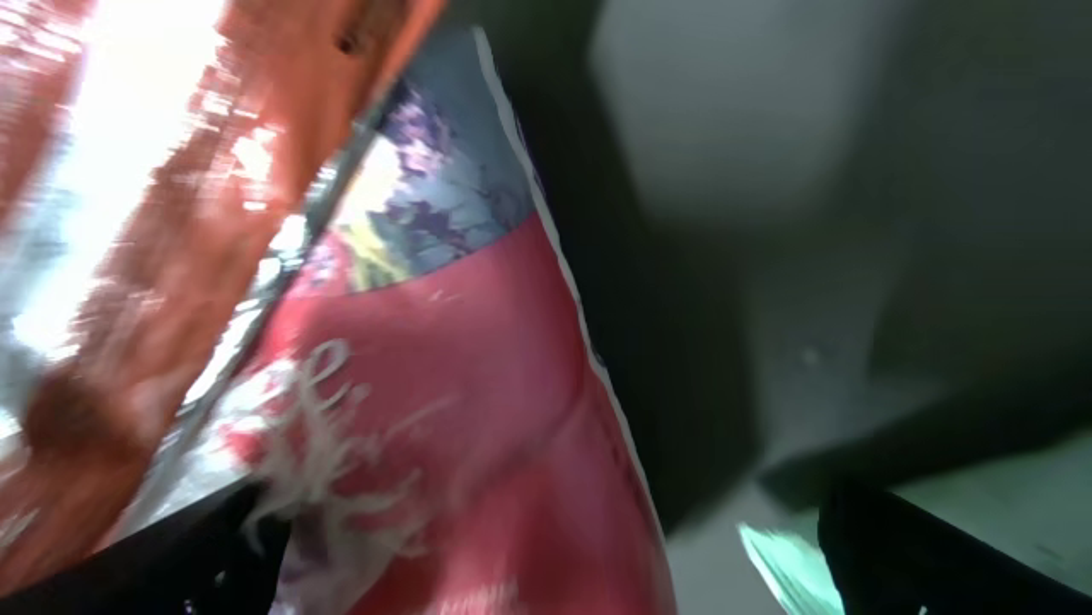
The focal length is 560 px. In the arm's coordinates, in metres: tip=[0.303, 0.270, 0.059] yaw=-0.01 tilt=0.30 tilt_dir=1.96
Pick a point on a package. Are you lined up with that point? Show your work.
Package: at (418, 415)
Going straight down, the gripper lands at: (542, 505)
Gap right in the picture ≈ -0.016 m
Gap up in the picture ≈ 0.021 m
Picture right, in the arm's axes = (cos(yaw), sin(yaw)) = (cos(-0.01), sin(-0.01)) = (1.000, -0.010)
Picture up, in the arm's axes = (-sin(yaw), cos(yaw)) = (0.010, 1.000)
Move = gap right × picture right + gap up × picture up = -0.016 × (1.000, -0.010) + 0.021 × (0.010, 1.000) = (-0.016, 0.021) m
New position = tip + move = (0.303, 0.270) + (-0.016, 0.021) = (0.287, 0.291) m
Length of the move = √((-0.016)² + 0.021²) = 0.026 m
Lined up (within 0.02 m)? 0.026 ≥ 0.02, so no
